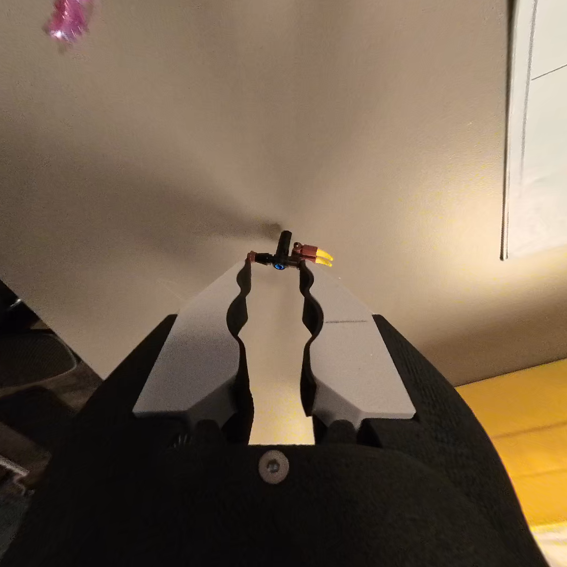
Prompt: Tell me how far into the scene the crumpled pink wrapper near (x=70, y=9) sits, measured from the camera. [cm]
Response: 11.1 centimetres

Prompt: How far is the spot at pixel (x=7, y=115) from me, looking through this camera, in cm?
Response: 13.5 centimetres

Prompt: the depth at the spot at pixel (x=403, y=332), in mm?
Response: 206 millimetres

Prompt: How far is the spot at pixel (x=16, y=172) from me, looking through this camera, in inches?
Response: 5.9 inches

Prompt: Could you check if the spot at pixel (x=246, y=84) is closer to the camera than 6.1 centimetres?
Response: no

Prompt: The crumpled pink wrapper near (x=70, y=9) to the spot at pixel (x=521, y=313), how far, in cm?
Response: 31.0 centimetres

